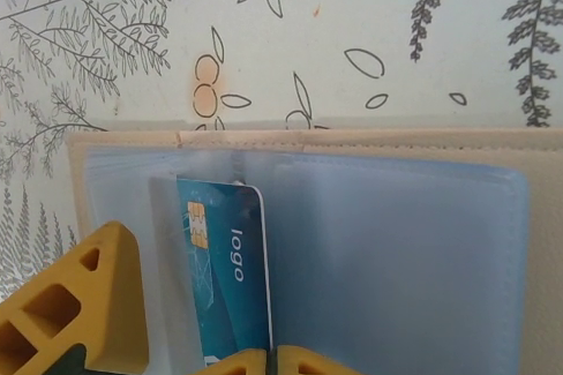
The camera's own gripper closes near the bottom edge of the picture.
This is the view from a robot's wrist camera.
1. Say the move that gets the fingers lined up with the card holder at (396, 265).
A: 0.024 meters to the left, then 0.022 meters up B: 0.024 meters to the left, then 0.022 meters down C: 0.024 meters to the right, then 0.022 meters up D: 0.024 meters to the right, then 0.022 meters down
C
2. How far forward until the jaws are level with the card holder at (396, 265)?
0.006 meters.
